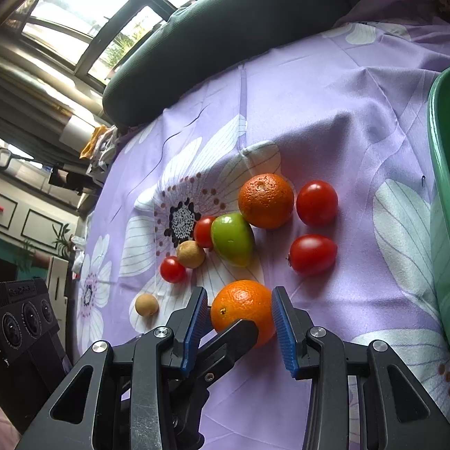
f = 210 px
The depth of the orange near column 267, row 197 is 14.6 centimeters.
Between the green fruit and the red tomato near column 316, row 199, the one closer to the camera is the red tomato.
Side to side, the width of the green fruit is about 3.2 centimeters.
